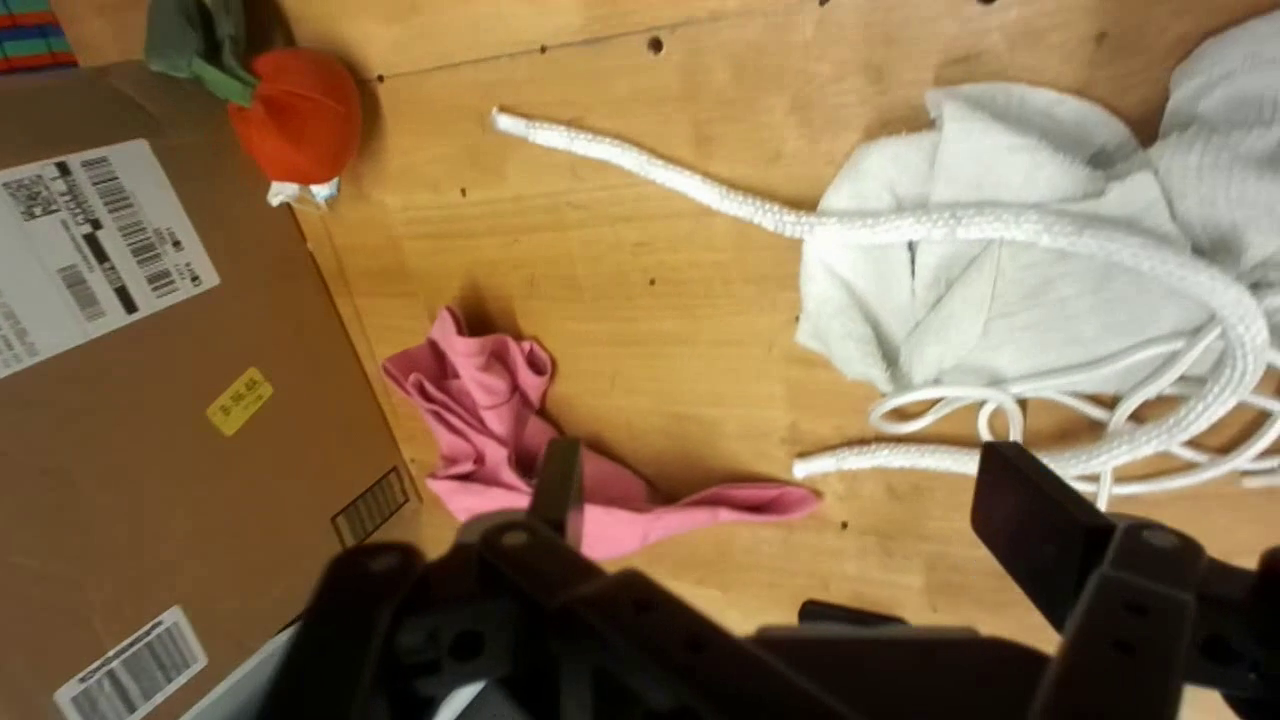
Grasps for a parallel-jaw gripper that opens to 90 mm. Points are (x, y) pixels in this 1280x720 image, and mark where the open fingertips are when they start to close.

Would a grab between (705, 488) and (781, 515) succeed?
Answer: No

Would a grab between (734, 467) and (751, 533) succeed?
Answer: Yes

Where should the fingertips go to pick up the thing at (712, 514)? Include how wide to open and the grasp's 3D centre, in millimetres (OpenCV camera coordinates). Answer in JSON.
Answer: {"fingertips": [[617, 461], [722, 531]], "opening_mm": 82, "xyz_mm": [17, 86, 481]}

